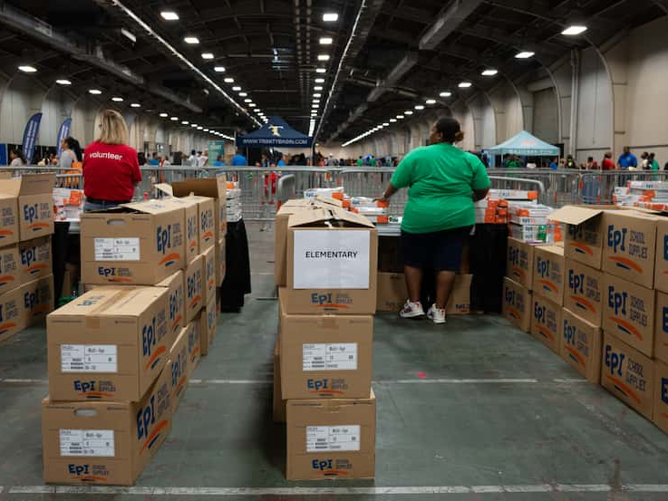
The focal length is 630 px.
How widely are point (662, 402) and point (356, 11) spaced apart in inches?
503

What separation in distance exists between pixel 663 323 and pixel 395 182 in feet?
8.52

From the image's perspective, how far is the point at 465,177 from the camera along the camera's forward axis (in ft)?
17.8

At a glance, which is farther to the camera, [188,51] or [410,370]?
[188,51]

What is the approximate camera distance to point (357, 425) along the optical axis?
2.84 meters

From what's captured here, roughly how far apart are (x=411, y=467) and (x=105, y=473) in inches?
55.2

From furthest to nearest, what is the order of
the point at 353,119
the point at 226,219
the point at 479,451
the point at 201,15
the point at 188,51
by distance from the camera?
the point at 353,119 > the point at 188,51 > the point at 201,15 > the point at 226,219 > the point at 479,451

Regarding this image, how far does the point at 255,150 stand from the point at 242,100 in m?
20.9

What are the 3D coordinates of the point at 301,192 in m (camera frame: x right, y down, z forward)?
(-0.60, -1.07, 11.62)

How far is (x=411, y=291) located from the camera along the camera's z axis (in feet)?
18.8

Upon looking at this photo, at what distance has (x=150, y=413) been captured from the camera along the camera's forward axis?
2.97 metres

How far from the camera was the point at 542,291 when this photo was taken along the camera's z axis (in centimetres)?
509

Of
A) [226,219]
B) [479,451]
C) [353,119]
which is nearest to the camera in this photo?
[479,451]

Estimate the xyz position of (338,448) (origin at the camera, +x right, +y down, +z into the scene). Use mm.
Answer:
(20, 897, 2856)

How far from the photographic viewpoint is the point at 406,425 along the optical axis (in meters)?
3.49

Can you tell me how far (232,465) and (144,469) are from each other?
1.33 ft

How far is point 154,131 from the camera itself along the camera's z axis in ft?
148

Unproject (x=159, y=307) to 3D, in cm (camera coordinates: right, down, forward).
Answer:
(-85, 28, 307)

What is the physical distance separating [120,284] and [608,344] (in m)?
2.99

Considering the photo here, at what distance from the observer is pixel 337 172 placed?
1103 cm

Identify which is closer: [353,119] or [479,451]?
[479,451]

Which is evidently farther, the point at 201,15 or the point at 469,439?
the point at 201,15

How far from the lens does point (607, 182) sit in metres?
12.7
